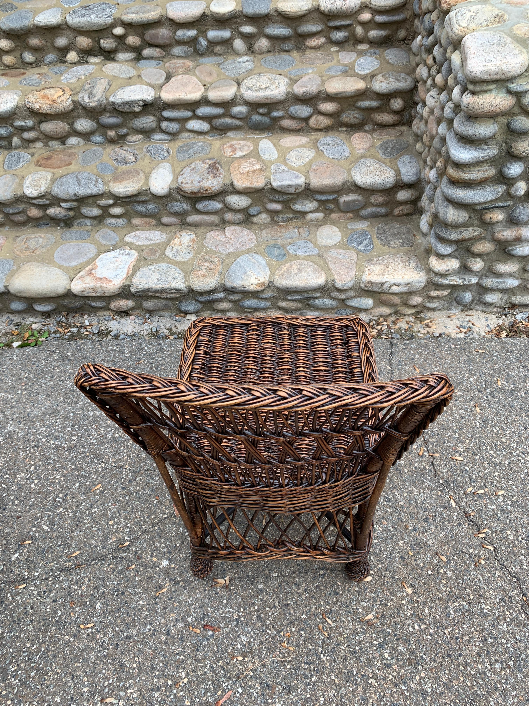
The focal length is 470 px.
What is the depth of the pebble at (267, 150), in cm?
274.4
